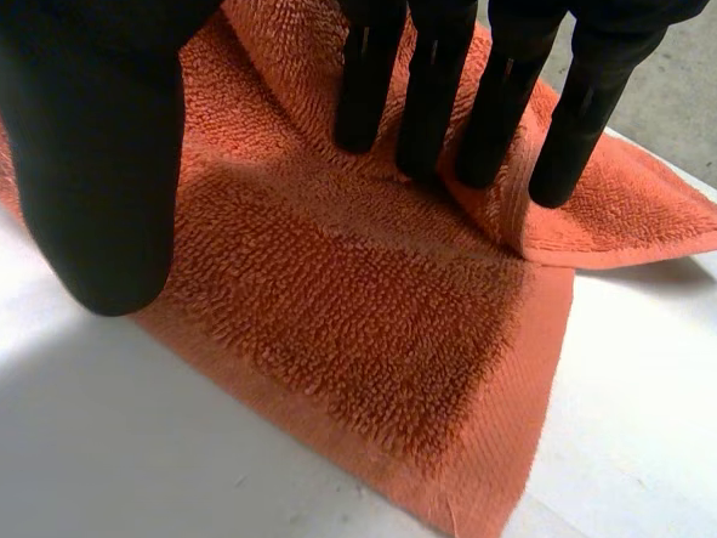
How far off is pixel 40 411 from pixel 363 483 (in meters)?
0.070

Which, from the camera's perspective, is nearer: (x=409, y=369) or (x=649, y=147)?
(x=409, y=369)

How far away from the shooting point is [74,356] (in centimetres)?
10.4

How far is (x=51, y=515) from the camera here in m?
0.087

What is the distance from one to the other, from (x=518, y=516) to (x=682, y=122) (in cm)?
55.9

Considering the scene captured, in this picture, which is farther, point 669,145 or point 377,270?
point 669,145

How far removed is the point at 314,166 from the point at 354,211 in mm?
24

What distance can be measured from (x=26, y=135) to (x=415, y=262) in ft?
0.391

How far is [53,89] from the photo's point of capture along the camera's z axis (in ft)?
0.185

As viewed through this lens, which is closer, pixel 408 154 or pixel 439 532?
pixel 439 532

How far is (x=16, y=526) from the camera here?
85 millimetres

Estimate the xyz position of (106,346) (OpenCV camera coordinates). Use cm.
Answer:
(-5.7, 1.8, 10.8)

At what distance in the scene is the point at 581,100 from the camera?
122 mm

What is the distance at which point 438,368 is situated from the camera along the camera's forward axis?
137 millimetres

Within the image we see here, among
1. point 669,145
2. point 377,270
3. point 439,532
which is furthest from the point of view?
point 669,145

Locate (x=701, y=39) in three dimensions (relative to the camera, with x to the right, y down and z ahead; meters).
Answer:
(0.351, -0.235, 0.483)

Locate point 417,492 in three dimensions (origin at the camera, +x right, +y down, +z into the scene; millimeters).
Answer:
(14, 53, 112)

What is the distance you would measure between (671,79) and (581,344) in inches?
19.07

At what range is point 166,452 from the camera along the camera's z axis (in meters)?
0.100

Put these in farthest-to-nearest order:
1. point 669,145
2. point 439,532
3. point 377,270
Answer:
point 669,145 > point 377,270 > point 439,532

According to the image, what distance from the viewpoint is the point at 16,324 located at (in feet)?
0.342

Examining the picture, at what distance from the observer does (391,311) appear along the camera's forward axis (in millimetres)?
146

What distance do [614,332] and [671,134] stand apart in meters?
0.469
